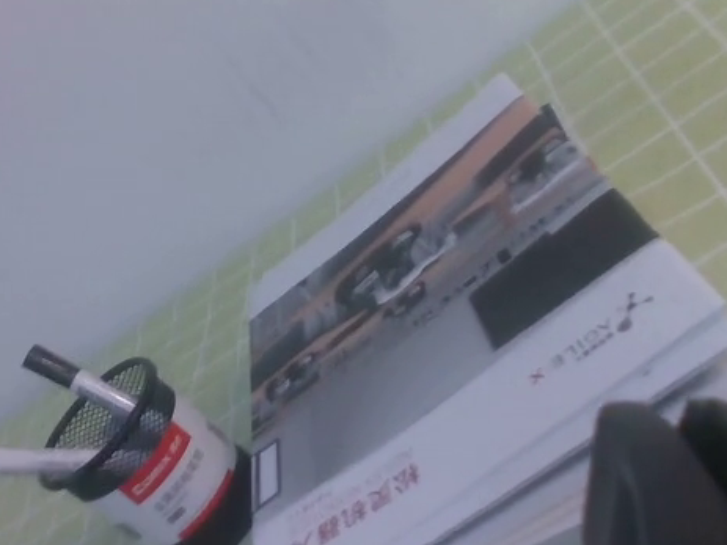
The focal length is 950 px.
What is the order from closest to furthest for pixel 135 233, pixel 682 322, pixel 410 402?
pixel 682 322 → pixel 410 402 → pixel 135 233

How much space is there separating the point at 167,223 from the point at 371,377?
0.45 m

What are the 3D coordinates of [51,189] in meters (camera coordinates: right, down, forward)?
(-0.272, -0.073, 0.815)

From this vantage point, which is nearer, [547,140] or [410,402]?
[410,402]

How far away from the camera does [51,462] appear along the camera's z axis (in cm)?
50.6

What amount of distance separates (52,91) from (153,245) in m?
0.16

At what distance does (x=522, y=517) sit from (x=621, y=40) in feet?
1.40

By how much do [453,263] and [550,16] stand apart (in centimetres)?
37.0

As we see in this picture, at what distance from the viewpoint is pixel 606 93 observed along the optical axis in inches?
24.46

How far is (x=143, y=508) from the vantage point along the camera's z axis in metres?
0.51

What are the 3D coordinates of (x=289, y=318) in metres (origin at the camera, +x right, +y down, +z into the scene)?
(-0.042, 0.026, 0.545)

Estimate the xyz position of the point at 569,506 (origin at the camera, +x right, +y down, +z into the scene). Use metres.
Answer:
(0.069, 0.079, 0.326)

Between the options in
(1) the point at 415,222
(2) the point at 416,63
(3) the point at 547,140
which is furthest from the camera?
(2) the point at 416,63

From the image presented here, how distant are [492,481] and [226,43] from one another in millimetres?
511

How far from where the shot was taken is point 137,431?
507 mm

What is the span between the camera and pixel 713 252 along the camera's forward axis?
1.470 feet

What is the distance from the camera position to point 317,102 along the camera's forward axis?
78.6 cm

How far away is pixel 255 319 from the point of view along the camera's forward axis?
576 mm

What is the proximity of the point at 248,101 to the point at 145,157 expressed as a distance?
0.10m

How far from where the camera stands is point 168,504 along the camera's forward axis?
51.2cm

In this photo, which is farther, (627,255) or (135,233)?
(135,233)

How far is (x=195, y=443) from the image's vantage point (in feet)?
1.73
